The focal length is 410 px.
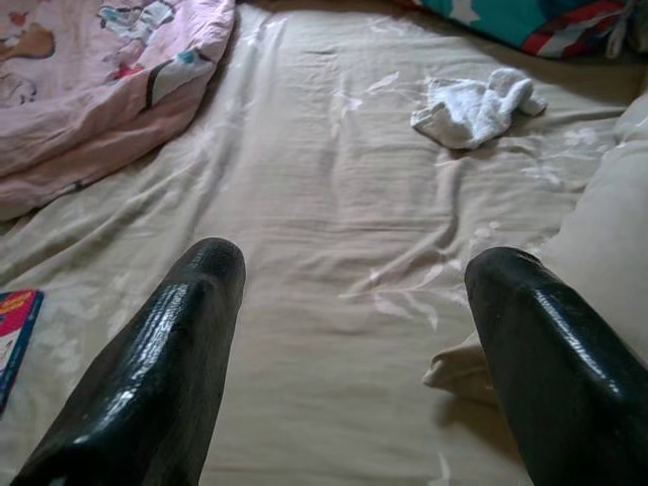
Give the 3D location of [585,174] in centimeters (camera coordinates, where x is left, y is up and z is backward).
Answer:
(-33.1, 8.6, -51.3)

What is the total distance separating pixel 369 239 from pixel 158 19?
0.720 meters

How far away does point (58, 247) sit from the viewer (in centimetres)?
50.6

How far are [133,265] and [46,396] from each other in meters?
0.158

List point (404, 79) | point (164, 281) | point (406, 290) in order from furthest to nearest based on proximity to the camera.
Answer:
point (404, 79) > point (406, 290) > point (164, 281)

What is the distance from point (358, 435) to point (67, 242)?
0.425m

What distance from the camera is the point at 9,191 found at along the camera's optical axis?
541mm

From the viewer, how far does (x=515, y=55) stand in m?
0.674

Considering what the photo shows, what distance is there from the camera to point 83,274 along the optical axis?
47.9cm

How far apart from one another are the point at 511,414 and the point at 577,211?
0.406 metres

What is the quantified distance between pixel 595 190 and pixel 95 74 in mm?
782

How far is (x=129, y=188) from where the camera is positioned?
56.6 centimetres

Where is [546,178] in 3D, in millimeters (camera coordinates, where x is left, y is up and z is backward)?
(-282, 81, -518)

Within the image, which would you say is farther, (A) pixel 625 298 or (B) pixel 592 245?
(B) pixel 592 245

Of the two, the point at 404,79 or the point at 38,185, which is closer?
the point at 38,185

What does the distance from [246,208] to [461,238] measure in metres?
0.268

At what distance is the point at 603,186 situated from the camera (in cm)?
40.8

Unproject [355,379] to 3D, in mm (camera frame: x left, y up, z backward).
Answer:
(-27, -125, -371)

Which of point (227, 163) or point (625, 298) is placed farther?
point (227, 163)

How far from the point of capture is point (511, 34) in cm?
65.9

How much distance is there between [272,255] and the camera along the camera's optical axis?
1.555 feet

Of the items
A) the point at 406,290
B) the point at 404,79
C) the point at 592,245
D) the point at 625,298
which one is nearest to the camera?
the point at 625,298

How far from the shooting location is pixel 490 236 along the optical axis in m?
0.466
